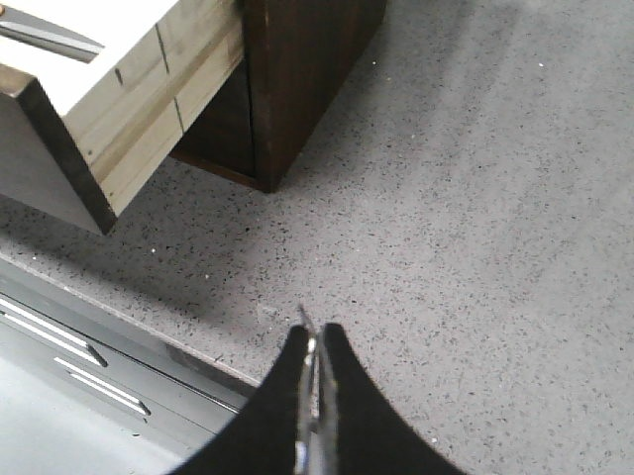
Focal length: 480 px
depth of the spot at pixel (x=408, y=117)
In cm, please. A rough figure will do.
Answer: 42 cm
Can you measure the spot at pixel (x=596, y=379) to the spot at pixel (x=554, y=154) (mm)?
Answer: 186 mm
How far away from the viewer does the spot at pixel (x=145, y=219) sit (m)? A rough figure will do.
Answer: 0.34 m
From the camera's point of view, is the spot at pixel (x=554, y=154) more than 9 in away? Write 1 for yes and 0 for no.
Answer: 1
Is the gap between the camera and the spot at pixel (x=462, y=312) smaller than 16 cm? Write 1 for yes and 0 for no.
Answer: 0
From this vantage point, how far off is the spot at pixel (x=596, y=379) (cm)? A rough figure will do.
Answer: 29 cm
